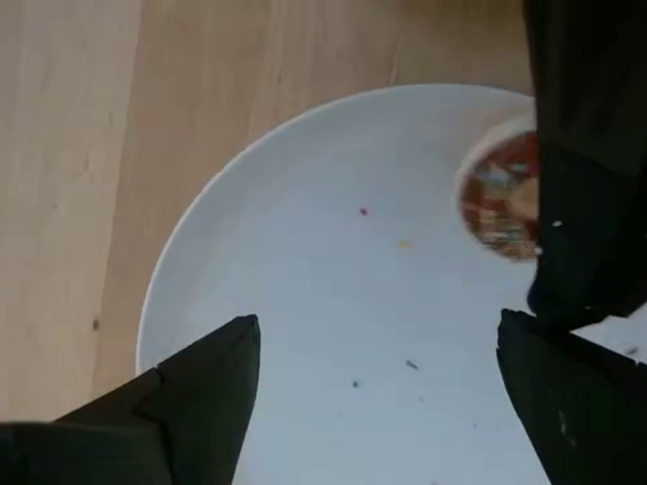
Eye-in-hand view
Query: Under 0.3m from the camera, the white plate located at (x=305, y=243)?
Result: yes
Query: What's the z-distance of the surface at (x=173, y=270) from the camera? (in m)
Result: 0.159m
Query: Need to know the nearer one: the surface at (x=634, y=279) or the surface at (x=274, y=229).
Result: the surface at (x=634, y=279)
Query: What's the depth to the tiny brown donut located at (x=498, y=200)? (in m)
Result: 0.142m
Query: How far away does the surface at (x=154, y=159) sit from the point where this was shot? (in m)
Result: 0.174m
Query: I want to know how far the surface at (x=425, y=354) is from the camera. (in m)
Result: 0.162m
